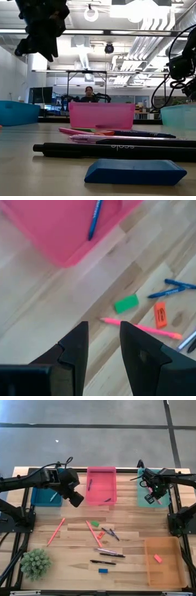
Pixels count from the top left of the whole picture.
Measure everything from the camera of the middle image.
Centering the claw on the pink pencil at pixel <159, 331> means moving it 11.9 cm to the right and 11.5 cm down.
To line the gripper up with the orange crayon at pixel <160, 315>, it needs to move 12.0 cm to the right.
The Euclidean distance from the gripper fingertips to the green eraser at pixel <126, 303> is 20.7 cm.
